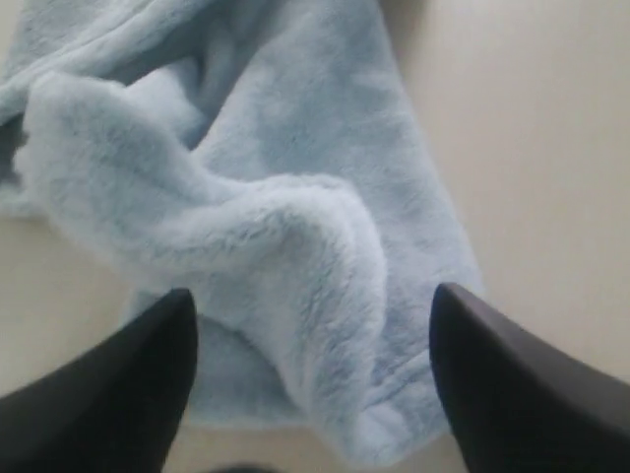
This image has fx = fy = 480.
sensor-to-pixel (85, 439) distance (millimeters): 64
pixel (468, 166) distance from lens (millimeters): 212
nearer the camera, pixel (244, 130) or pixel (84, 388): pixel (84, 388)
